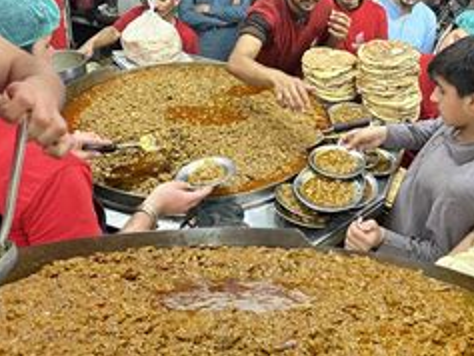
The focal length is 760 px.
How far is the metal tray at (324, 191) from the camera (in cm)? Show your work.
Opposite edges: (292, 185), (363, 197)
True size ≈ 33.2 cm
Size in the image = sqrt((363 - 292)^2 + (197 - 185)^2) = 72 px
Distance = focal length * true size / size in the image = 760 * 33.2 / 72 = 350.4 cm
